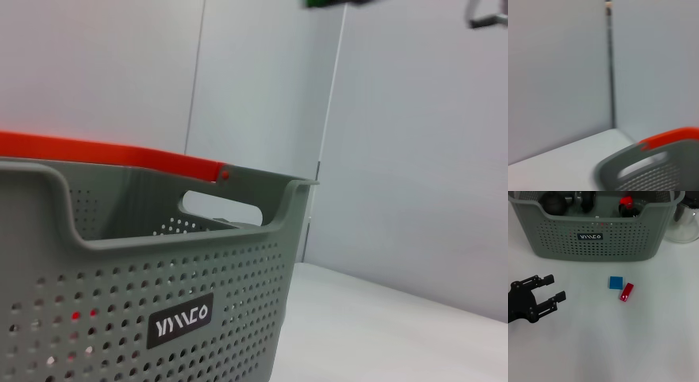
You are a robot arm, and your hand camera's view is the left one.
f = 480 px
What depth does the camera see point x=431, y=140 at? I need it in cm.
Roughly 86 cm.
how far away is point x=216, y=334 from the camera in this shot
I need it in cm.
Roughly 34 cm.
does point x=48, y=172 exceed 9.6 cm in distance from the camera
Yep.
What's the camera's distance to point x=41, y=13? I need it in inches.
Roughly 18 in.
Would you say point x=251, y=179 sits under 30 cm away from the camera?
Nope.
